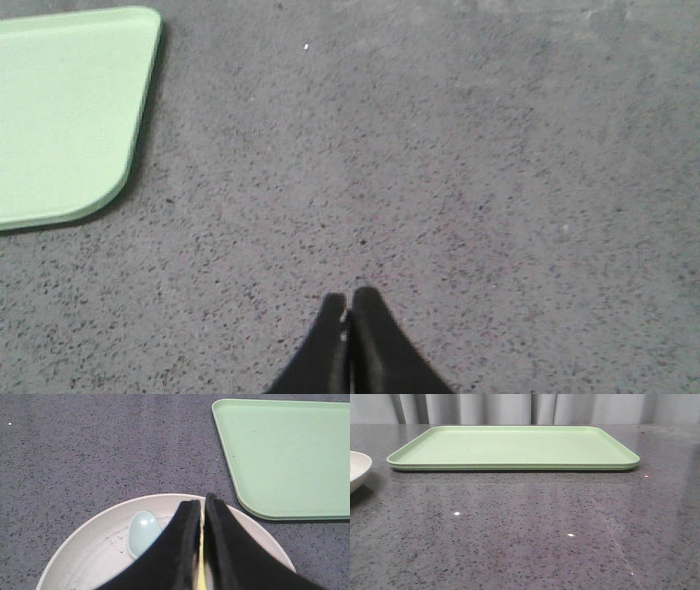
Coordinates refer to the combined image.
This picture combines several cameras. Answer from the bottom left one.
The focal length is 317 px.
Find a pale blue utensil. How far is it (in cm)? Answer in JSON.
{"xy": [144, 529], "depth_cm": 29.5}
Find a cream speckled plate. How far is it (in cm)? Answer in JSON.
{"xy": [79, 554], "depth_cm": 26.9}
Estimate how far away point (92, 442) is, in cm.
42.4
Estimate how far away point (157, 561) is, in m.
0.075
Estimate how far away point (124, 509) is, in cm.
30.3
